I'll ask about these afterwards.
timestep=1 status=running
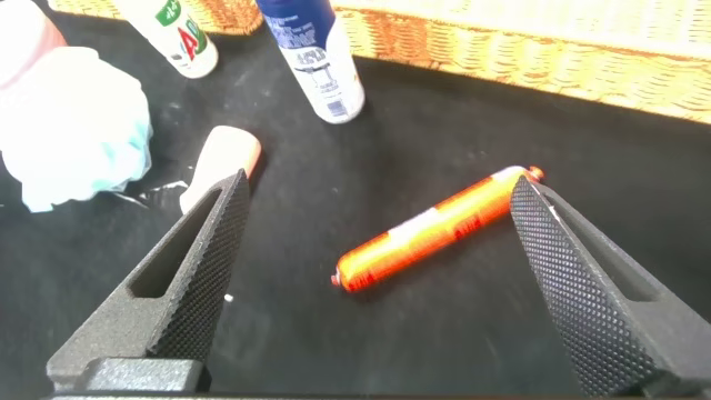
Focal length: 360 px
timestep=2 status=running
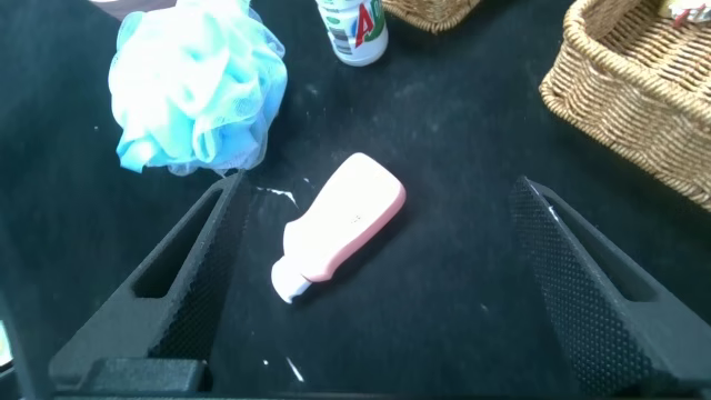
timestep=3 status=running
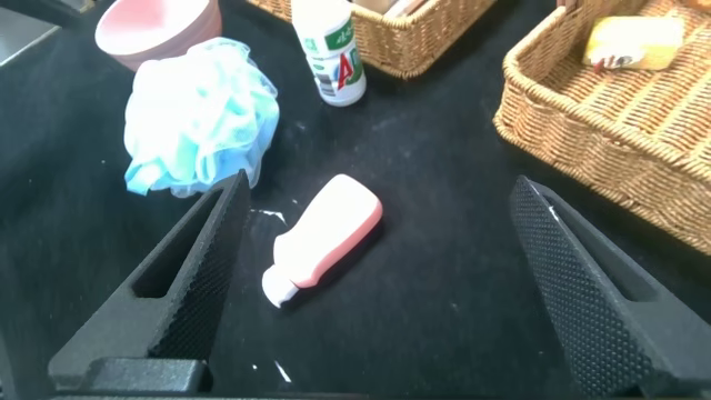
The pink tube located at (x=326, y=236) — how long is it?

Approximately 4.5in

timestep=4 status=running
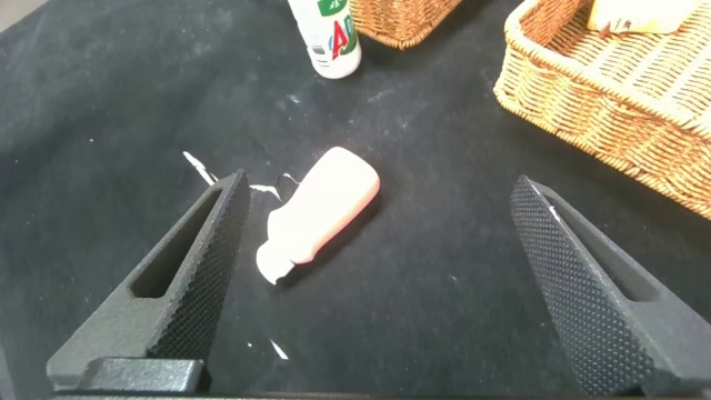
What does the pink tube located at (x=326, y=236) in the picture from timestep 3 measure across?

Approximately 1.7in

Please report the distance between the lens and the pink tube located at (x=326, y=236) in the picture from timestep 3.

Approximately 11.3in

